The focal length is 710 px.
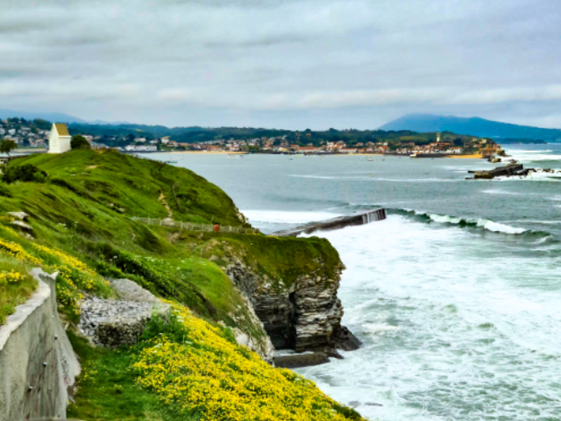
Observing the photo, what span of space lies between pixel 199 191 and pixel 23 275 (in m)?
66.7

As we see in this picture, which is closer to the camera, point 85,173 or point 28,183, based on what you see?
point 28,183

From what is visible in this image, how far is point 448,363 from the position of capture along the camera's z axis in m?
31.7

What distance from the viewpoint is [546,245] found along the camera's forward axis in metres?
70.5

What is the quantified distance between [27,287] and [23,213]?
1953cm

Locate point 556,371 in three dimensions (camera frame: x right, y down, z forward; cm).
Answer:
(1178, 695, 3066)

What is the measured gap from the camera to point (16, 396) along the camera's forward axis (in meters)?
8.51

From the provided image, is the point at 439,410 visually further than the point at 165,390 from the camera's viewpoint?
Yes

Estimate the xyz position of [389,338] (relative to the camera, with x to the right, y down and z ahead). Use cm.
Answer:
(576, 681, 3747)

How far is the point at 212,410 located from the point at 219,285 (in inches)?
806

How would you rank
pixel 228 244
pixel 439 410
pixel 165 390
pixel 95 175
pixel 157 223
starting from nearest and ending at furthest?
pixel 165 390 → pixel 439 410 → pixel 228 244 → pixel 157 223 → pixel 95 175

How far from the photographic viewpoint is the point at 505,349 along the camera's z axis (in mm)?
33859

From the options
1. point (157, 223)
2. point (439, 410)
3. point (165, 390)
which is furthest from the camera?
point (157, 223)

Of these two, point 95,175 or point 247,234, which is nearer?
point 247,234

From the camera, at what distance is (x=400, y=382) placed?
96.8 feet

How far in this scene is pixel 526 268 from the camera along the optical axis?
5830cm

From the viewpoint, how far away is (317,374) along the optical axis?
31.4 m

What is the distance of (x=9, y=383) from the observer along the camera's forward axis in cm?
825

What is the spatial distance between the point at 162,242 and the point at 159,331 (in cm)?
2791

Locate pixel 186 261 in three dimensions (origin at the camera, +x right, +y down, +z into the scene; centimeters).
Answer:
(-497, 269, 3711)

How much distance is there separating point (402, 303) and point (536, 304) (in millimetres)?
7931

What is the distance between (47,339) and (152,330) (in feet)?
18.2

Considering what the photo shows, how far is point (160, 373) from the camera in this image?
1438cm
